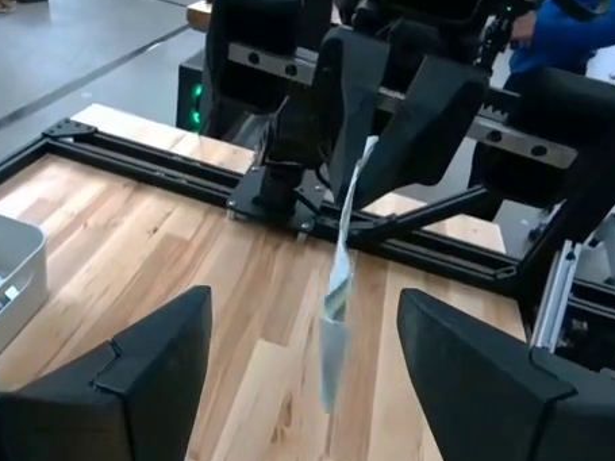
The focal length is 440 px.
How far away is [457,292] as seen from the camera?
2.004 feet

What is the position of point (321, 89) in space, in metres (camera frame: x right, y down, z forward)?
(0.006, -0.066, 0.208)

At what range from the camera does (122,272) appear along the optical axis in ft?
1.640

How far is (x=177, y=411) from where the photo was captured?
7.7cm

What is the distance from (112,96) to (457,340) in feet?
9.763

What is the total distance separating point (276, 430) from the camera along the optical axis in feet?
1.303

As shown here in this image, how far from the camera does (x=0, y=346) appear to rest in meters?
0.381

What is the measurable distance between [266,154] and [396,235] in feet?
0.690

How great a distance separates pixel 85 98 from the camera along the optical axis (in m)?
2.558

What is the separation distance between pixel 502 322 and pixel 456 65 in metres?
0.477

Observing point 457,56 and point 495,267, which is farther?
point 495,267

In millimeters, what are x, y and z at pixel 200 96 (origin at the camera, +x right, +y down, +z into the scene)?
(-501, -623, 2010)

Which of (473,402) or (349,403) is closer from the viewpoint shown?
(473,402)

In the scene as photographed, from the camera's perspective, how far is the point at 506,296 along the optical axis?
0.625 meters

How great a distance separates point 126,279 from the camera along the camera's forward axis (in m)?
0.494

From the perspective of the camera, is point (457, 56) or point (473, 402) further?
point (457, 56)

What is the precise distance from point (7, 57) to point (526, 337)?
343.4 cm
